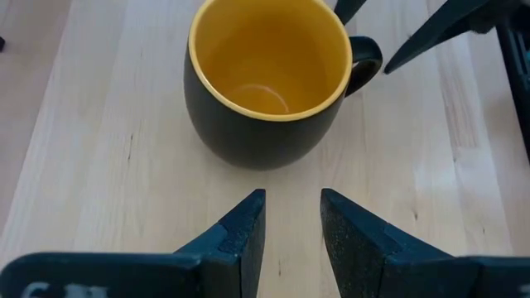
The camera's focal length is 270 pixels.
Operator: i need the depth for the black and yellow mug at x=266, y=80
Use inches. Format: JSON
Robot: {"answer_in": 8.2}
